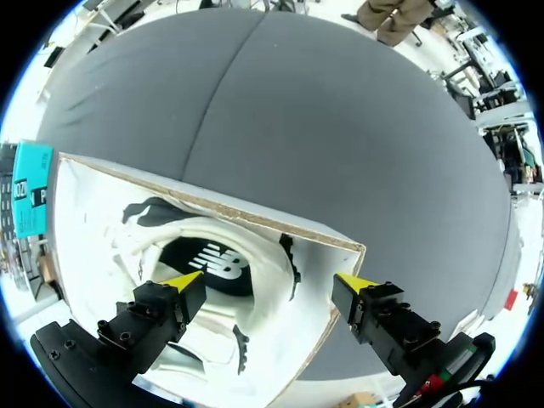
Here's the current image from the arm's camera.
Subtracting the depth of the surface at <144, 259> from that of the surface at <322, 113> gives 9.4cm.
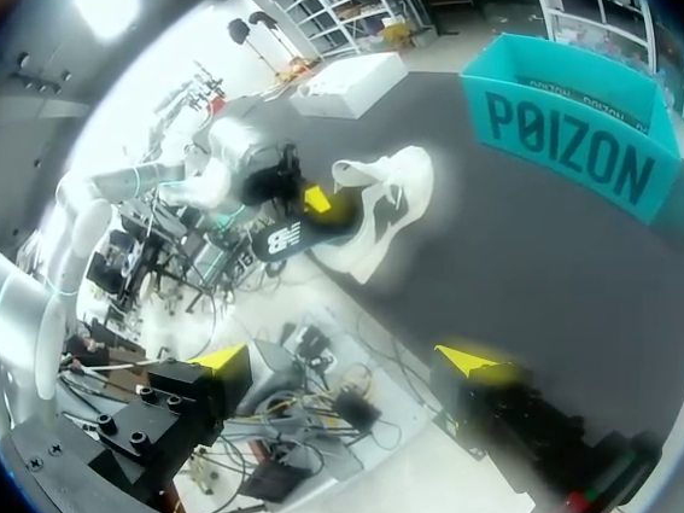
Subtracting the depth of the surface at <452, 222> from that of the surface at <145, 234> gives 150.0cm.
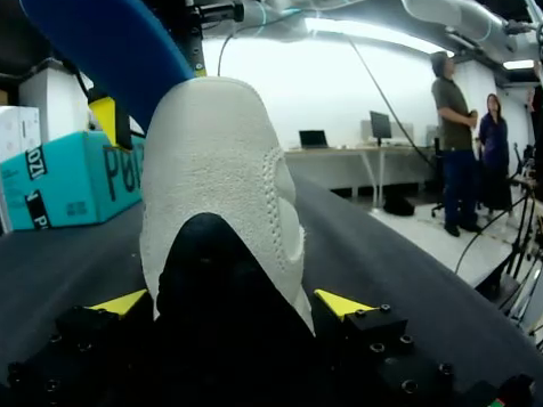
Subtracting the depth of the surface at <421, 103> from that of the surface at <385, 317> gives -319.2cm.
